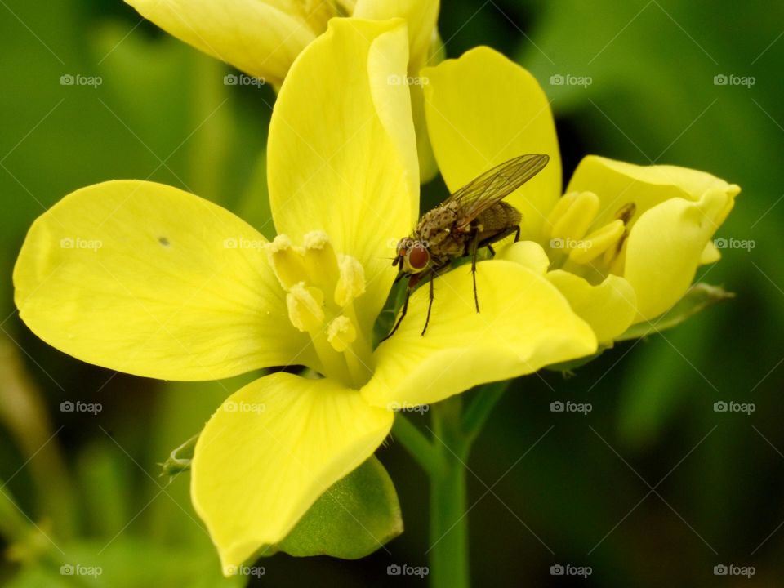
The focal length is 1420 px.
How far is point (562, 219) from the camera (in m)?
0.055
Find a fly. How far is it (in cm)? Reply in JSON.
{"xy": [463, 227], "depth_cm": 5.1}
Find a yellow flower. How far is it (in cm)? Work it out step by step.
Position in the image: (287, 296)
Edge pixels: (46, 341), (541, 276)
Size in pixels = √((541 - 46)² + (341 - 276)²) = 499 px
Actual size ≈ 1.8 cm
Distance from the camera = focal length × actual size / size in pixels = 1420 × 1.8 / 499 = 5.1 cm
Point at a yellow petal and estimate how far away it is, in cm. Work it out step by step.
Position in the image: (349, 149)
Edge pixels: (344, 19), (366, 332)
Size in pixels = √((366 - 344)² + (332 - 19)²) = 314 px
Actual size ≈ 1.2 cm
Distance from the camera = focal length × actual size / size in pixels = 1420 × 1.2 / 314 = 5.4 cm
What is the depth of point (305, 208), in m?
0.054
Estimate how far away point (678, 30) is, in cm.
6.6
